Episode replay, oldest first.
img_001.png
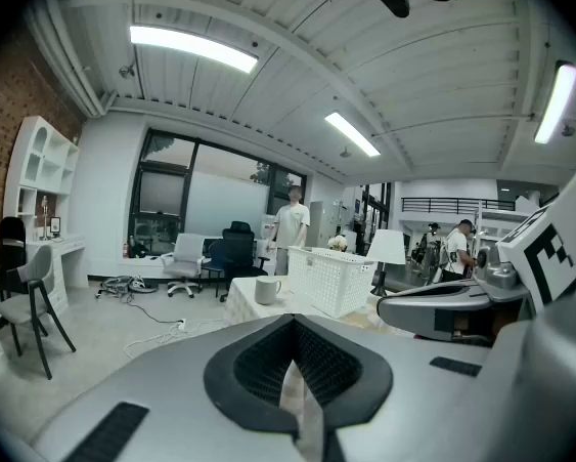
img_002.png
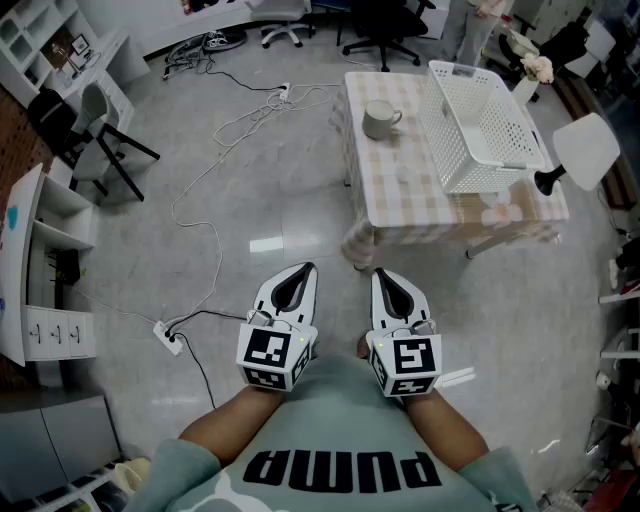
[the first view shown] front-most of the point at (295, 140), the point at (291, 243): the point at (291, 243)
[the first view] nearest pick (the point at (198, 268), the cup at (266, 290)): the cup at (266, 290)
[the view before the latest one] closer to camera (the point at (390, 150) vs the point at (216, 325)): the point at (216, 325)
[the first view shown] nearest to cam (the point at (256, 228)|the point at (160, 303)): the point at (160, 303)
